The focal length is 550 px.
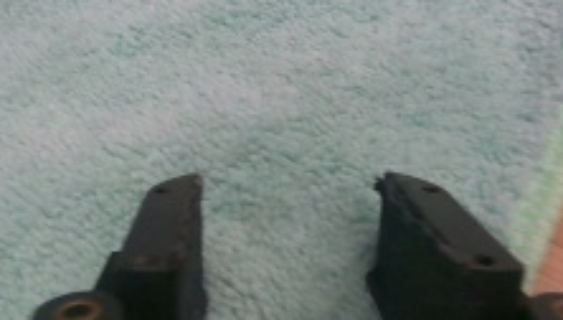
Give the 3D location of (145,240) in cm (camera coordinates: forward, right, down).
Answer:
(7.6, -1.9, 1.1)

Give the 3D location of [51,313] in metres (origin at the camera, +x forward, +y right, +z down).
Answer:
(0.064, -0.028, 0.019)

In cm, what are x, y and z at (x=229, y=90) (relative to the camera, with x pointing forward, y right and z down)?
(12.7, -1.2, -1.6)

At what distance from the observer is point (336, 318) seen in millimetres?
90

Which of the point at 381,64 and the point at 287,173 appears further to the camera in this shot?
the point at 381,64

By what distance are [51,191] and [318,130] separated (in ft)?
0.18

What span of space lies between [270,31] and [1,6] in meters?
0.08

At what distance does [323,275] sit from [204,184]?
0.03 m

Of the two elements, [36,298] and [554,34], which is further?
[554,34]

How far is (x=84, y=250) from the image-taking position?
0.319 ft

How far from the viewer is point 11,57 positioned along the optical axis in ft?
0.47

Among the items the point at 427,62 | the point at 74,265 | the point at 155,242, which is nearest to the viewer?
the point at 155,242

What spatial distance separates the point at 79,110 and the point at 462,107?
0.279 ft

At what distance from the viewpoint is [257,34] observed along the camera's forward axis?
141mm

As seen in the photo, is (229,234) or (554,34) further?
(554,34)

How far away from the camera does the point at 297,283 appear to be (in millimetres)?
93

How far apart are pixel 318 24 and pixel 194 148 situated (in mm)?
51

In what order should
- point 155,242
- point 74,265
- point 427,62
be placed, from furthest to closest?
point 427,62, point 74,265, point 155,242

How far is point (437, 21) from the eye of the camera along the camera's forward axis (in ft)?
0.46

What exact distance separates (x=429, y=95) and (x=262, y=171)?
0.04 metres

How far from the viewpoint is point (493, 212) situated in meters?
0.10

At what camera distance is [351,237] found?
0.322 ft

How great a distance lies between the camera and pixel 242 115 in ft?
0.39
